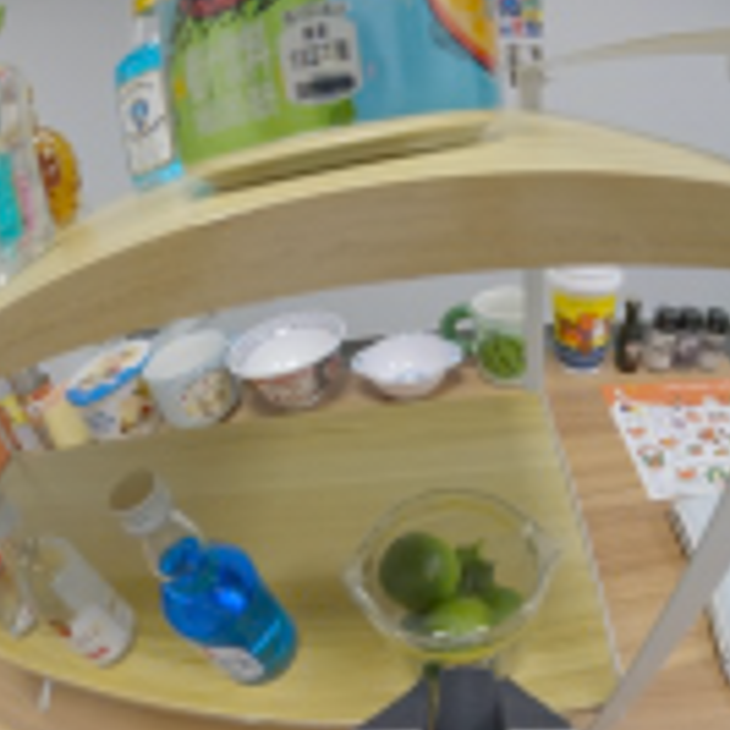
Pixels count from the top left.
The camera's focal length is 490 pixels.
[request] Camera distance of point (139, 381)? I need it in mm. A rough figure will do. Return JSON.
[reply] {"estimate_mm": 596}
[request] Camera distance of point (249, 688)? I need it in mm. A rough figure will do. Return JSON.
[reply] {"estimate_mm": 160}
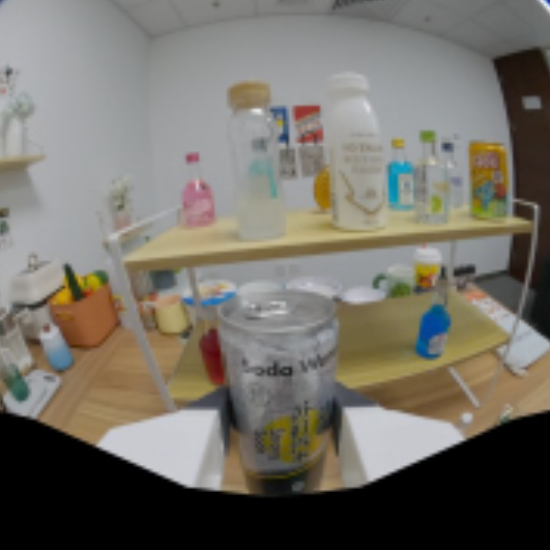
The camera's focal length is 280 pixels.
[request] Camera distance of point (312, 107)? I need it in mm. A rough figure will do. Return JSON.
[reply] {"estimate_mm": 1724}
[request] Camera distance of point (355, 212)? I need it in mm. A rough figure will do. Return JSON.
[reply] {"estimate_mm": 225}
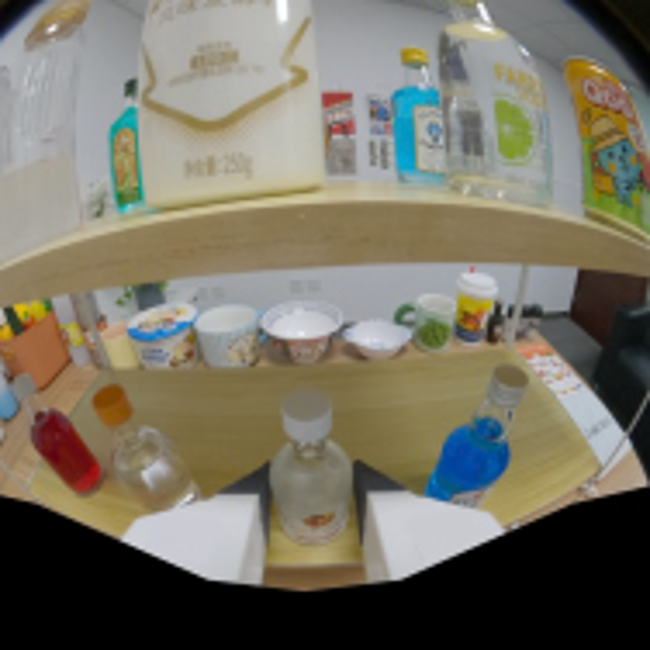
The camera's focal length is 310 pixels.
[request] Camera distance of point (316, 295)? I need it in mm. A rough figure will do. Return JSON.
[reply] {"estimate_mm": 2032}
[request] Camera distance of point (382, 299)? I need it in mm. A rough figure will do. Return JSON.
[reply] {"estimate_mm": 2083}
